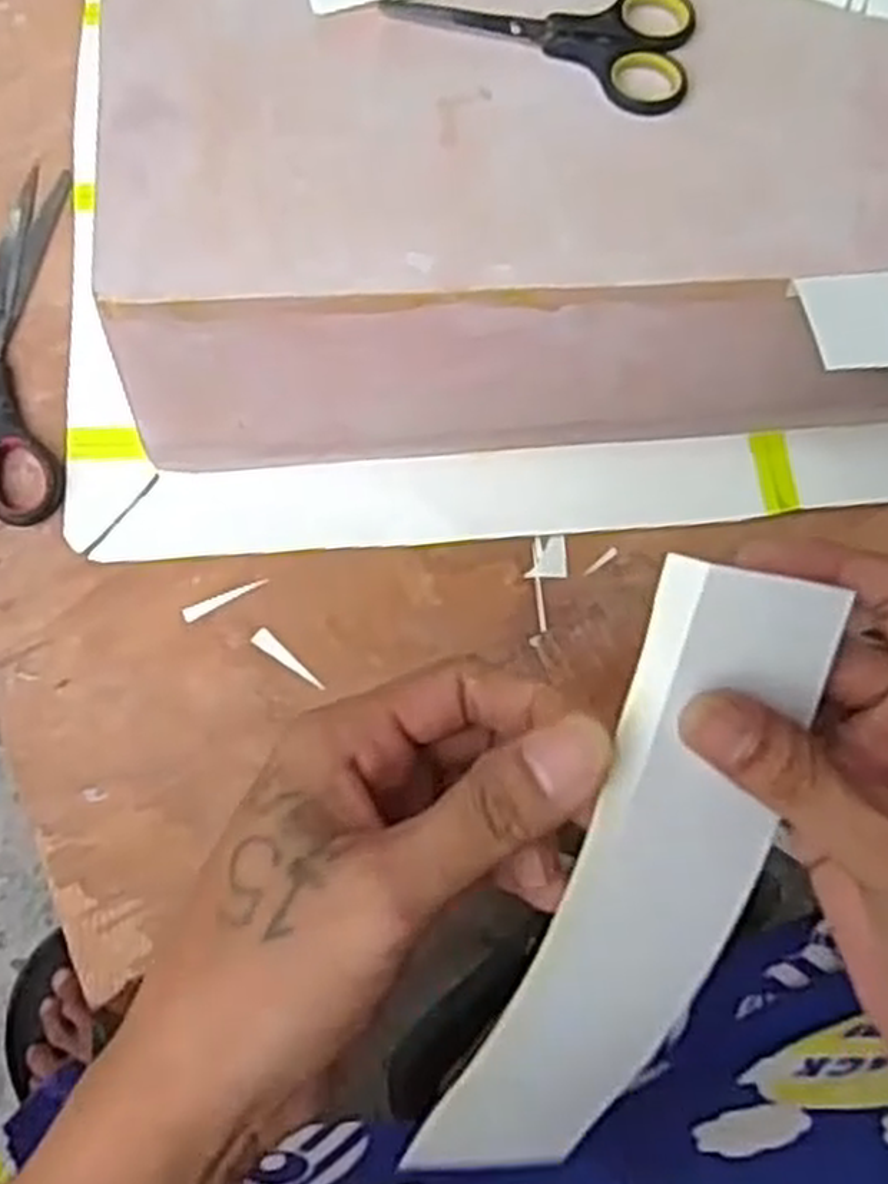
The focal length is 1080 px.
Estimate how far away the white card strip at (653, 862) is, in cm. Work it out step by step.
Edge pixels: (777, 576), (514, 1168)
Real size ≈ 17.6 cm
Size in pixels = √((777 - 514)² + (1168 - 576)²) = 648 px
Distance from the camera = focal length · real size / size in pixels = 1080 · 17.6 / 648 = 29.3 cm
